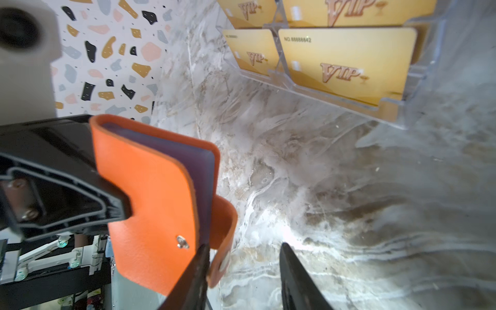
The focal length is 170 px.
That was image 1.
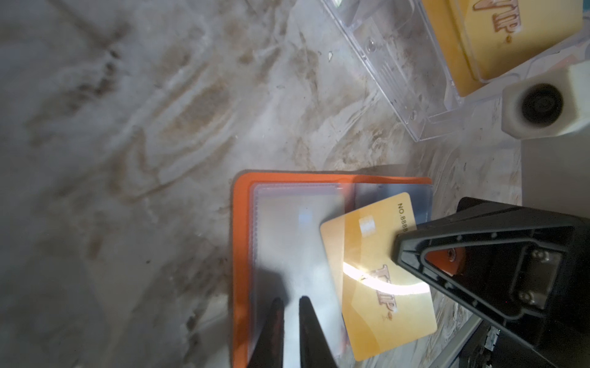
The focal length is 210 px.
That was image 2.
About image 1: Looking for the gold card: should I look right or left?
right
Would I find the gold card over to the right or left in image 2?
right
